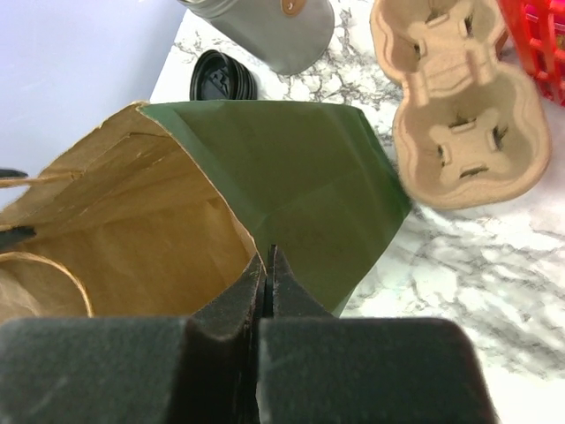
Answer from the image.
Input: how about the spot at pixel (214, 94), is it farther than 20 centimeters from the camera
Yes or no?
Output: Yes.
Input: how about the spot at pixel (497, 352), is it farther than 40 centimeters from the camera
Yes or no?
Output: No.
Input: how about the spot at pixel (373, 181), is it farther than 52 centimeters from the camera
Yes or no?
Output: No.
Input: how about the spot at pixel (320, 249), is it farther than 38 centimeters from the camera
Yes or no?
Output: No.
